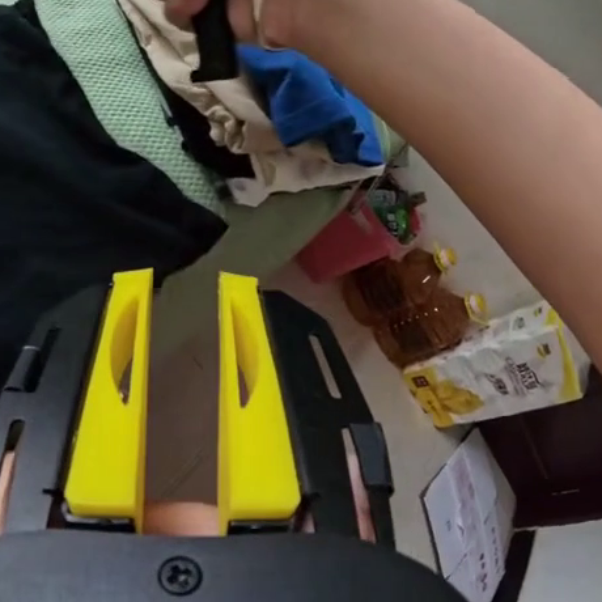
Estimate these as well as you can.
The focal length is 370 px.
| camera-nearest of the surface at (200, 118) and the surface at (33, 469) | the surface at (33, 469) |
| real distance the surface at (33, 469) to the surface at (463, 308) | 132.9 cm |
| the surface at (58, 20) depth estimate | 29.3 cm |
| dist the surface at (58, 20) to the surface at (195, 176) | 27.3 cm |
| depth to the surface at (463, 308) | 123.5 cm |
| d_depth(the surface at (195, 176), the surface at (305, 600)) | 29.8 cm |
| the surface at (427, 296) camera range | 122.3 cm |
